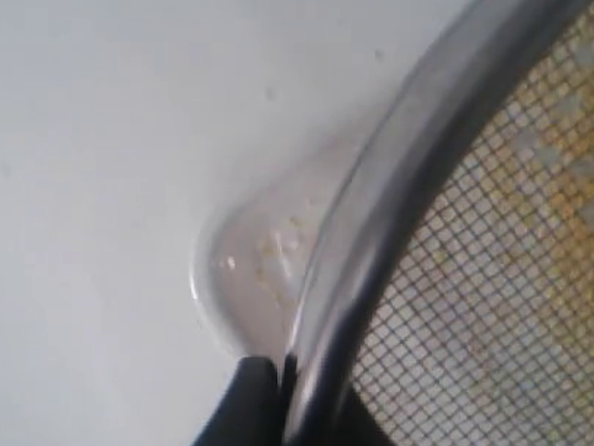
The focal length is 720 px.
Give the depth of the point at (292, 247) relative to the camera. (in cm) 22.8 centimetres.
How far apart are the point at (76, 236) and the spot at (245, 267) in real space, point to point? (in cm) 5.4 centimetres.
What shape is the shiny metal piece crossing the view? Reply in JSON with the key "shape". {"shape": "curved band"}
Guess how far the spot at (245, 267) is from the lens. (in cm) 22.8 centimetres.
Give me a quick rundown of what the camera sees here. A curved shiny metal rim runs across the view close to the camera, with a wire mesh to its right. Behind it is a pale, round-cornered container with small yellowish bits in it, on a white surface. There's a dark shape at the bottom edge, and the image is fairly blurry.
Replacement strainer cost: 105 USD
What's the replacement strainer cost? The replacement strainer costs 105 USD.
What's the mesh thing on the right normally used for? A mesh like that is normally used for straining or sifting, letting small bits or liquid through while holding back larger pieces.
